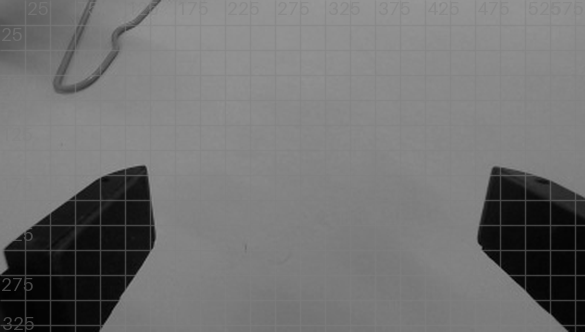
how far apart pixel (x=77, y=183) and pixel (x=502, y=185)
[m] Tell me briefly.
The distance is about 0.229 meters.
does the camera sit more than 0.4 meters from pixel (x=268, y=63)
Nope
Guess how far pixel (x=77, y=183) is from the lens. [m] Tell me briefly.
0.210 meters, roughly.
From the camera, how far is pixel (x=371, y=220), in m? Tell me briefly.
Roughly 0.196 meters.
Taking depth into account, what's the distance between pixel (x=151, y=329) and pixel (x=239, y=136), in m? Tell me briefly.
That's roughly 0.125 meters.
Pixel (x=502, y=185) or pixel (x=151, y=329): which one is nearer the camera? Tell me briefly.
It's pixel (x=502, y=185).
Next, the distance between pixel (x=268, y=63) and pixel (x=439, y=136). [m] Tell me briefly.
0.137 meters
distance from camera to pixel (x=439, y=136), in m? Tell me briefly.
Approximately 0.225 meters.
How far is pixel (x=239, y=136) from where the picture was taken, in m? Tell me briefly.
Pixel (x=239, y=136) sits about 0.227 meters away.
